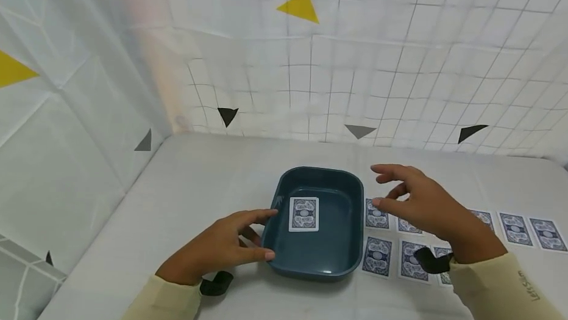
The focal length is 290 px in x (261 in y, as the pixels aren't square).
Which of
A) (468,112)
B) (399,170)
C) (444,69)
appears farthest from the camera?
(468,112)

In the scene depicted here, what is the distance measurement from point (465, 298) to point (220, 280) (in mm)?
344

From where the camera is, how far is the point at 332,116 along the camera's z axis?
2.263 ft

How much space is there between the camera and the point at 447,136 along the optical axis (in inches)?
26.90

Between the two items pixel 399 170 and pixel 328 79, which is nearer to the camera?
pixel 399 170

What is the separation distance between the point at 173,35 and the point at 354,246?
552 millimetres

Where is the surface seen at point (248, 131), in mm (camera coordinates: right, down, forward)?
(-89, -79, 761)

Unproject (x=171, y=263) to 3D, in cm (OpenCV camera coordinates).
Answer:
(-15.6, 15.9, 40.9)

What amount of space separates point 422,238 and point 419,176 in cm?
20.9

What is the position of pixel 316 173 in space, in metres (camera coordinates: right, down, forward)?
(0.077, 0.035, 0.670)

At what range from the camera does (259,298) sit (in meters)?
0.452

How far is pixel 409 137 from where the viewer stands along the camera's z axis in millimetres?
703

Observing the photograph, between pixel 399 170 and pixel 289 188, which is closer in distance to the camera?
pixel 399 170

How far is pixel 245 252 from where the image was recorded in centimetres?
42.4

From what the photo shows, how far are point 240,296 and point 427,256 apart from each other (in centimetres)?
29.6

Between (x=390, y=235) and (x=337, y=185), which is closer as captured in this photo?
(x=390, y=235)

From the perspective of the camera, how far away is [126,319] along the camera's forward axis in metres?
0.356

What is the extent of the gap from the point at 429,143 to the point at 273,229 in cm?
46.6

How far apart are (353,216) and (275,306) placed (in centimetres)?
23.4

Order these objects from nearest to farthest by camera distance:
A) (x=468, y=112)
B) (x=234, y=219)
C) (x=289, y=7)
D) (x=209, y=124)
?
(x=234, y=219) → (x=289, y=7) → (x=468, y=112) → (x=209, y=124)

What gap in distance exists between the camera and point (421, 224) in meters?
0.365

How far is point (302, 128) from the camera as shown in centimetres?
73.1

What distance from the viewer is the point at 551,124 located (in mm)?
622
